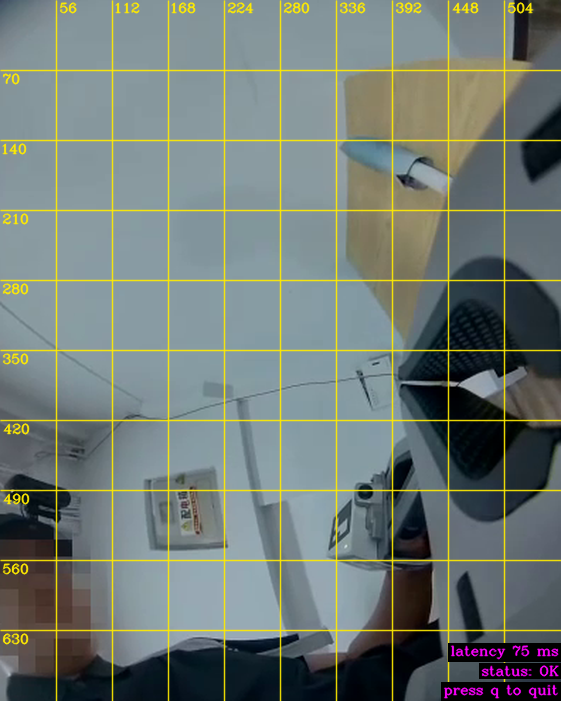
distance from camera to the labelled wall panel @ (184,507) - 105.7cm
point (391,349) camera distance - 135.3cm
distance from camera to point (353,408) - 121.5cm
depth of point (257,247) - 73.3cm
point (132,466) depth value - 122.9cm
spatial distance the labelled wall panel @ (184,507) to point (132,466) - 51.8cm
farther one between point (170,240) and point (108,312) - Point (108,312)
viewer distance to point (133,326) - 86.4cm
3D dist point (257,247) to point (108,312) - 66.3cm
